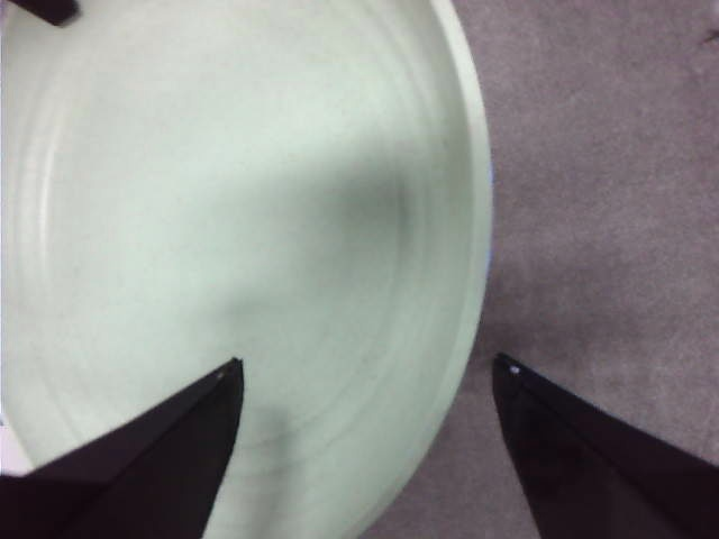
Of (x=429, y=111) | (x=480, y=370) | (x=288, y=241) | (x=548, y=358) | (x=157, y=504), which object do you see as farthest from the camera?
(x=480, y=370)

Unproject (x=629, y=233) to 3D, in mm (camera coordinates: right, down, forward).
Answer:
(127, -18, 249)

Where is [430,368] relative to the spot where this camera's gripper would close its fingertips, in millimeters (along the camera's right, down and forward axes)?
(16, -2, -3)

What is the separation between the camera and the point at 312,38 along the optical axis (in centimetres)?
17.7

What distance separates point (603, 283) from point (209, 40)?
21.0 centimetres

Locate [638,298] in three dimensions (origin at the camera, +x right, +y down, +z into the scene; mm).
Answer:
(131, 13, 248)

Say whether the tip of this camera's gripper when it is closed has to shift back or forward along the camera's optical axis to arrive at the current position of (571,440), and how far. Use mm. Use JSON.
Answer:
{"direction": "back", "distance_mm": 40}

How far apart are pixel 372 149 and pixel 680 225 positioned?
158mm

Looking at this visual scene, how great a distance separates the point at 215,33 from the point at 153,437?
15.5 centimetres

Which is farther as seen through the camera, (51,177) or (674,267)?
(674,267)

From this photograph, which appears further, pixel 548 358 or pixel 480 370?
pixel 480 370

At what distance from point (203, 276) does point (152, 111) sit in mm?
69

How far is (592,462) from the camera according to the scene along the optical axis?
8.7 cm

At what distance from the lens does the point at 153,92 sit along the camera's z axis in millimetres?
201

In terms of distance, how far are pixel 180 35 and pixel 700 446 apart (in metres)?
0.284

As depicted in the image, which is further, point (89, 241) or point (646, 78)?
point (646, 78)

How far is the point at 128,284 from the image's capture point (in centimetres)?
20.7

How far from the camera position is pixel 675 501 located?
0.068m

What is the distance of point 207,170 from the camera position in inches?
7.80

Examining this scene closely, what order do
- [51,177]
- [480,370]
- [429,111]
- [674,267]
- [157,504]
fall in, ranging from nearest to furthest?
[157,504] < [429,111] < [51,177] < [674,267] < [480,370]

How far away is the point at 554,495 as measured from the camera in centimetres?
10.1

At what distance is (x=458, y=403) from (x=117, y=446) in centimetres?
24.2

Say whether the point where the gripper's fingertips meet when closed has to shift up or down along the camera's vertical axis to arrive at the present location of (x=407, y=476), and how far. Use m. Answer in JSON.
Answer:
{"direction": "down", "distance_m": 0.021}

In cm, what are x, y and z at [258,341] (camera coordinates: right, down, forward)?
(-4.0, 2.7, 18.9)

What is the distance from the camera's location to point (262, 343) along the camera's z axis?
189 millimetres

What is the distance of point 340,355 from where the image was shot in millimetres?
174

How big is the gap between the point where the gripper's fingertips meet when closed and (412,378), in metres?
0.016
